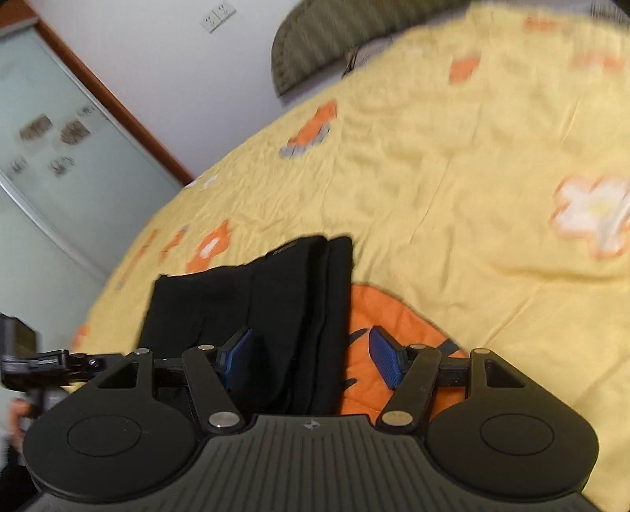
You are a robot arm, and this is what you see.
how far behind the point at [466, 267], depth-wise, is the pants located at [252, 299]? I need it in meters. Digits only.
0.051

nearer the camera? the point at [354, 215] or the point at [173, 118]
point at [354, 215]

The point at [437, 38] is how far from the camera? I need it in meters. Digits only.
0.453

Less than 2.8 metres between the lens and the point at [134, 123]?
Yes.

Please compute the straight-line distance between the point at [466, 267] and the pants located at [252, 299]. I need it in meters. Digits only.
0.136

Depth estimate for the point at [356, 239], please. I need it in meters. Digits only.
0.214

Tell me the distance from the camera to the point at [297, 98]. I need it in meters. Digits only.
1.311

Measure the point at [356, 239] to the point at [134, 123], straight line. I need it in meters. Digits only.
1.813

